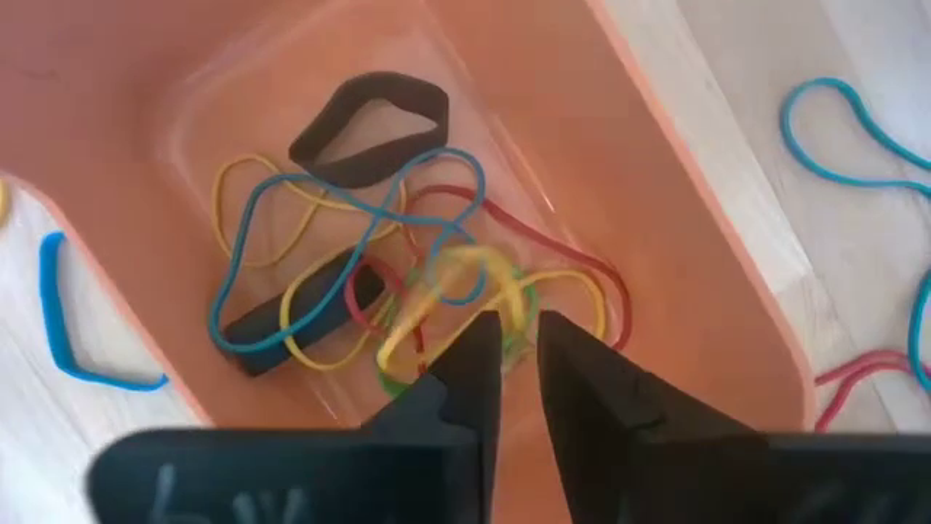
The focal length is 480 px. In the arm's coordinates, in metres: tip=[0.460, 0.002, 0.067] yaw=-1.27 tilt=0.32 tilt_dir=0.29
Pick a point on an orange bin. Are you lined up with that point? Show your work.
Orange bin: pixel (153, 88)
Spot straight below the gripper: (491, 303)
Error right in the picture ≈ -0.116 m
Error up in the picture ≈ 0.074 m
Picture right, in the arm's axes = (cos(yaw), sin(yaw)) = (cos(-1.27), sin(-1.27)) = (0.296, -0.955)
Picture up, in the arm's axes = (-sin(yaw), cos(yaw)) = (0.955, 0.296)
Move = error right * picture right + error up * picture up = -0.116 * (0.296, -0.955) + 0.074 * (0.955, 0.296) = (0.036, 0.133) m
Target = tip + move = (0.460, 0.002) + (0.036, 0.133) = (0.496, 0.135) m
Distance to move = sqrt(0.036^2 + 0.133^2) = 0.138 m
Lined up (within 0.02 m)? 0.138 >= 0.02, so no
